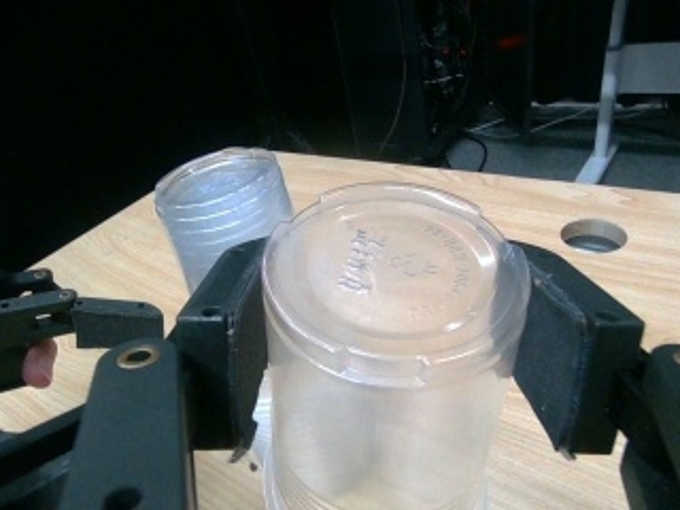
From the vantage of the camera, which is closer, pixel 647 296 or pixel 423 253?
pixel 423 253

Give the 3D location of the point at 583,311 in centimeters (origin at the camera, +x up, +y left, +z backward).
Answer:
(-0.9, -3.8, -7.3)

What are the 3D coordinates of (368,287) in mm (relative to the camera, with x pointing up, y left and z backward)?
(-6, -5, -85)

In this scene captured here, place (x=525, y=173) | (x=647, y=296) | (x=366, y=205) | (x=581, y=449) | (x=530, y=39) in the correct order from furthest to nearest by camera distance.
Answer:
(x=525, y=173)
(x=530, y=39)
(x=647, y=296)
(x=366, y=205)
(x=581, y=449)

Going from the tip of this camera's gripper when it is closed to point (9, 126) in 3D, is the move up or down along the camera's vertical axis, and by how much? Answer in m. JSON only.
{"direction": "up", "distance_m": 0.280}

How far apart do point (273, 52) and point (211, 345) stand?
1.606 m

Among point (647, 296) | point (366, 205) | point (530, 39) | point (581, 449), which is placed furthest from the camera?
point (530, 39)

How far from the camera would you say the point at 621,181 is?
60.21 inches

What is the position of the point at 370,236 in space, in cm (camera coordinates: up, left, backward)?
(0.4, -0.6, -9.3)

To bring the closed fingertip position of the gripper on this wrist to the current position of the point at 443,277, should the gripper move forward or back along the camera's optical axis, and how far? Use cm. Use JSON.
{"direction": "back", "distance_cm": 2.6}

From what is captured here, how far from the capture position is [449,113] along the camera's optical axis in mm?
1885

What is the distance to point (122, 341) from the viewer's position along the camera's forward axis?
21.9 centimetres

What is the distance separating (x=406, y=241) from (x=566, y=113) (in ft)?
7.200

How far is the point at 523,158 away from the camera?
1.766 meters

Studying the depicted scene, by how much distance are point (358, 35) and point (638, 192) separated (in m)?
1.273

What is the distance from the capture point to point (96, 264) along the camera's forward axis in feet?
1.684

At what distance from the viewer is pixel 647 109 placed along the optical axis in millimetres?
1876

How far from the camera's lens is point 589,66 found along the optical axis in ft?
6.238

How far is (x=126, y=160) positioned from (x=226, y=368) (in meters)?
1.276

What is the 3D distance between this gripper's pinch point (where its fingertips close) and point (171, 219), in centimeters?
9.0

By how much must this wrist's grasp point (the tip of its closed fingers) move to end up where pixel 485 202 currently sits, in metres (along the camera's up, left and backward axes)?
(0.058, -0.136, -0.347)

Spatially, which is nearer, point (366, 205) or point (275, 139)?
point (366, 205)

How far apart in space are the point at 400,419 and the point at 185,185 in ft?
0.415

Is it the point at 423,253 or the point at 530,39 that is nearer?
the point at 423,253

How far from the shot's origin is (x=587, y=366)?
0.235 feet

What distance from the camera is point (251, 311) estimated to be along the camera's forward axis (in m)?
0.081

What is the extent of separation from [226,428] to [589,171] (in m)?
1.736
